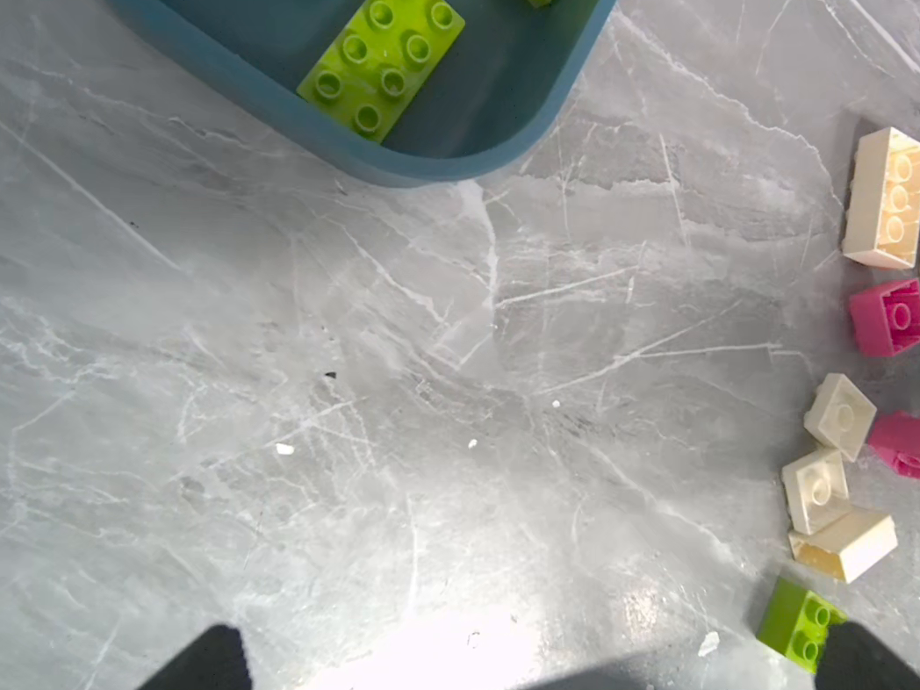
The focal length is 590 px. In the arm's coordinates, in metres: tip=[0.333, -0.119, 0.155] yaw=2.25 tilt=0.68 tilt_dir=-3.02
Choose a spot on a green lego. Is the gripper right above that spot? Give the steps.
Green lego: at (365, 81)
Where the gripper would land: (389, 502)
Gap right in the image ≈ -0.015 m
Gap up in the image ≈ 0.143 m
Image right, in the arm's axes = (cos(yaw), sin(yaw)) = (cos(2.25), sin(2.25)) = (-0.628, 0.778)
Image up, in the arm's axes = (-sin(yaw), cos(yaw)) = (-0.778, -0.628)
Move = gap right × image right + gap up × image up = -0.015 × (-0.628, 0.778) + 0.143 × (-0.778, -0.628) = (-0.102, -0.101) m
New position = tip + move = (0.333, -0.119) + (-0.102, -0.101) = (0.231, -0.220) m
Length of the move = √((-0.102)² + (-0.101)²) = 0.144 m
Lined up (within 0.02 m)? 0.144 ≥ 0.02, so no
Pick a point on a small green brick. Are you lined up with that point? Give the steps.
Small green brick: at (798, 621)
Where the gripper would land: (389, 502)
Gap right in the image ≈ 0.189 m
Gap up in the image ≈ -0.063 m
Image right, in the arm's axes = (cos(yaw), sin(yaw)) = (cos(2.25), sin(2.25)) = (-0.628, 0.778)
Image up, in the arm's axes = (-sin(yaw), cos(yaw)) = (-0.778, -0.628)
Move = gap right × image right + gap up × image up = 0.189 × (-0.628, 0.778) + (-0.063) × (-0.778, -0.628) = (-0.070, 0.187) m
New position = tip + move = (0.333, -0.119) + (-0.070, 0.187) = (0.263, 0.068) m
Length of the move = √((-0.070)² + 0.187²) = 0.200 m
Lined up (within 0.02 m)? 0.200 ≥ 0.02, so no
